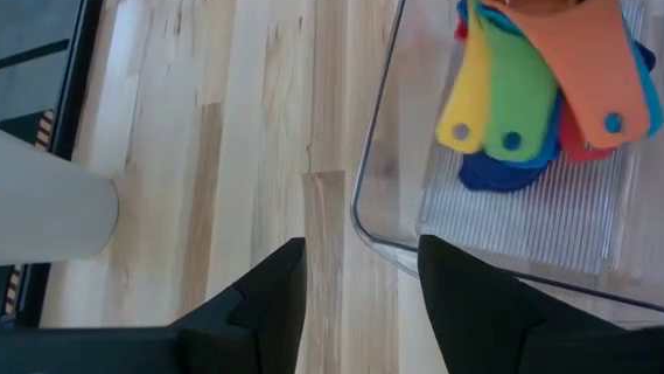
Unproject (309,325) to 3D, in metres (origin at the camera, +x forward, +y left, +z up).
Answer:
(0.297, 0.018, -0.109)

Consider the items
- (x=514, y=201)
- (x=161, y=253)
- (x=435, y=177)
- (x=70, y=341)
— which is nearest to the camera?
(x=70, y=341)

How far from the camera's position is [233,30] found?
0.40m

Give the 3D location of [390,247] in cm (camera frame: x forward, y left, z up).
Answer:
(28.9, -4.4, -4.6)

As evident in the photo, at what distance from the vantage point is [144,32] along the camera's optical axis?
0.46 metres

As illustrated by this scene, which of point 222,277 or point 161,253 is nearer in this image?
point 222,277

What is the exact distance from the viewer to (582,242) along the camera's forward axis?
244mm

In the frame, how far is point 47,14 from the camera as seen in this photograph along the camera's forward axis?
0.58 metres

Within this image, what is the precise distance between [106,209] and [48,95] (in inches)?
9.15

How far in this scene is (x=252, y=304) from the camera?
6.6 centimetres

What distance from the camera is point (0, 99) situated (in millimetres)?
545

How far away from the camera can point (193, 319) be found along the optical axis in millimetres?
61

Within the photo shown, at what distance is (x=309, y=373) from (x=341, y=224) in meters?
0.12

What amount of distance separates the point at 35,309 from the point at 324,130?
0.38m

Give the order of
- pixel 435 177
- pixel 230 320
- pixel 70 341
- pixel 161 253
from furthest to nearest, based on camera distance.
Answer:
pixel 161 253
pixel 435 177
pixel 230 320
pixel 70 341

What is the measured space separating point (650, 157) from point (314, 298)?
0.820 feet

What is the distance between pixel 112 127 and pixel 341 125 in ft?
0.96

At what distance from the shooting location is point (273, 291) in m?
0.07

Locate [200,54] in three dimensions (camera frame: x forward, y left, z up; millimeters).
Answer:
(415, 146, 147)

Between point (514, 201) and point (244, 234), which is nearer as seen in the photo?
point (514, 201)

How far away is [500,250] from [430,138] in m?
0.10

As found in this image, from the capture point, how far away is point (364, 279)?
29.0 cm

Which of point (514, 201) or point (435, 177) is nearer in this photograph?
point (514, 201)
